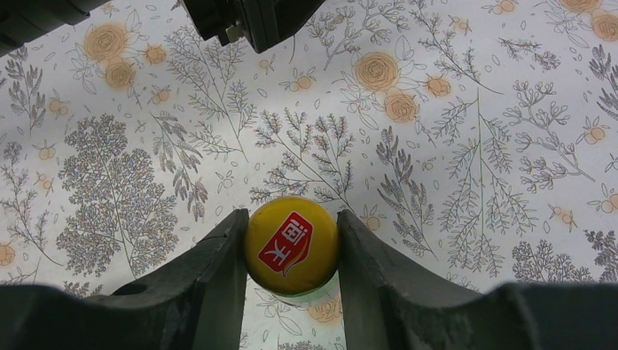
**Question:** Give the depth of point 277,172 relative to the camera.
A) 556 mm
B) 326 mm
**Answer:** B

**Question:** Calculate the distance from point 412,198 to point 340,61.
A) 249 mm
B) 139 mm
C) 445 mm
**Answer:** B

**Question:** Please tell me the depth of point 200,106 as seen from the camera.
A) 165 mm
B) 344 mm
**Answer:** B

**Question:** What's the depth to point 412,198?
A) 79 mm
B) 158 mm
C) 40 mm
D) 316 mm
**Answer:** D

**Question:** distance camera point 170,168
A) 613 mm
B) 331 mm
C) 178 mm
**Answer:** B

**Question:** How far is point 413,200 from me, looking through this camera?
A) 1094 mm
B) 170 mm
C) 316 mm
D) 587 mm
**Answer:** C

